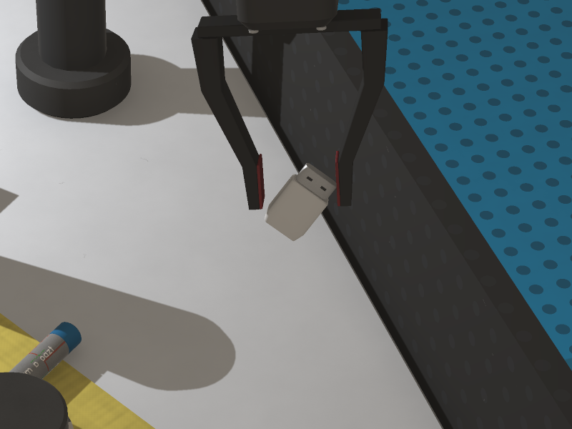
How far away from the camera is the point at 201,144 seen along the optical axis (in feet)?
4.644

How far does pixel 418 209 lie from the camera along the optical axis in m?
1.187

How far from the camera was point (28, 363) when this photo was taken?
1196 mm

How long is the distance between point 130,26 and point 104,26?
111 mm

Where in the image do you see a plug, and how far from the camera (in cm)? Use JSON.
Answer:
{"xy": [299, 202], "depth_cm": 97.0}

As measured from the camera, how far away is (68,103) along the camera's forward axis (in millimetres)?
1420

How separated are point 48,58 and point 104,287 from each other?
0.228 meters

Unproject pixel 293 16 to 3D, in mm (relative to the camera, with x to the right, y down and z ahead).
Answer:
(4, -98, 912)

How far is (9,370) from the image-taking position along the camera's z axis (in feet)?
3.992

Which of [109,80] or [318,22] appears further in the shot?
[109,80]

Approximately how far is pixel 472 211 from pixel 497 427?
61.42 inches

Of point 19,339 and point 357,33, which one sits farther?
point 357,33

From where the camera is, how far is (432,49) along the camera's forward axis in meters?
2.990

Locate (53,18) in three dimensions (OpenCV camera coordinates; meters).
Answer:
(-0.176, -0.148, 1.396)

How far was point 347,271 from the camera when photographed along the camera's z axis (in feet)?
4.290

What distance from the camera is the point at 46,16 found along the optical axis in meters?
1.398

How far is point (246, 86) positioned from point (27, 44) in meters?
0.177

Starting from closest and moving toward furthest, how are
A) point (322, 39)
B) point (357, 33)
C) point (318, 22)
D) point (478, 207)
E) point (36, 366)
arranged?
1. point (318, 22)
2. point (36, 366)
3. point (322, 39)
4. point (478, 207)
5. point (357, 33)
